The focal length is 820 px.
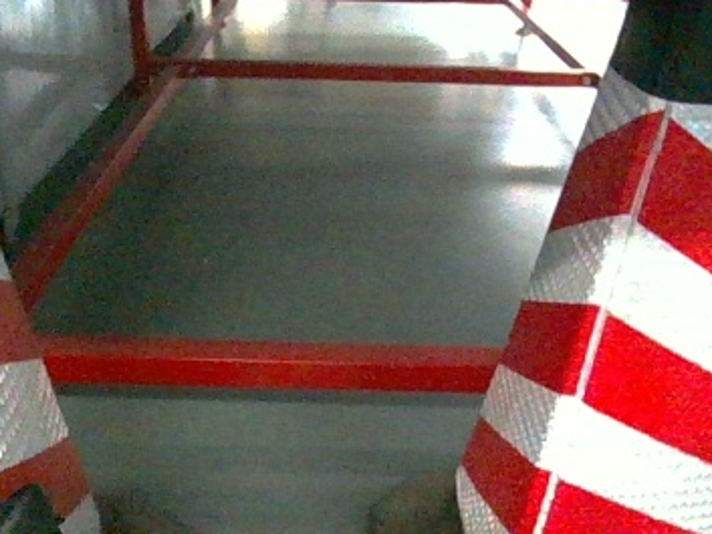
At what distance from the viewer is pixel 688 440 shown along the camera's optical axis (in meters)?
0.541

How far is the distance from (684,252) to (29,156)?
106.7cm

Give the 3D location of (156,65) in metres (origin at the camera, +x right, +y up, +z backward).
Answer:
(-0.460, 0.462, -1.906)

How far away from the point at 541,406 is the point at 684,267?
0.441 feet

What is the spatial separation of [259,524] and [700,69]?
1.855ft

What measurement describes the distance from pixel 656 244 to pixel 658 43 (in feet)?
0.378

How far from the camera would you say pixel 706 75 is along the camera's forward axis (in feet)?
1.528

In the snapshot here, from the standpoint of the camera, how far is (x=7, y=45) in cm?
119.0

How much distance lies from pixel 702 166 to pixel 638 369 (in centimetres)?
13.2

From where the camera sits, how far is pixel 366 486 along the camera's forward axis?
84.3cm

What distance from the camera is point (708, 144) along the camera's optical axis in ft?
1.562

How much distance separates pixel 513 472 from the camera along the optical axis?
59.2cm

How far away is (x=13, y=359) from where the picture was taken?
0.501 m

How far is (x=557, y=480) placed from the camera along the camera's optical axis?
548 mm

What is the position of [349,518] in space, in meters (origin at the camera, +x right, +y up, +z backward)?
(-0.006, -0.253, -0.800)

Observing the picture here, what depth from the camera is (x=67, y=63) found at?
4.778 feet

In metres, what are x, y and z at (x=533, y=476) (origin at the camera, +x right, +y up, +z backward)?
(0.123, -0.146, -0.560)
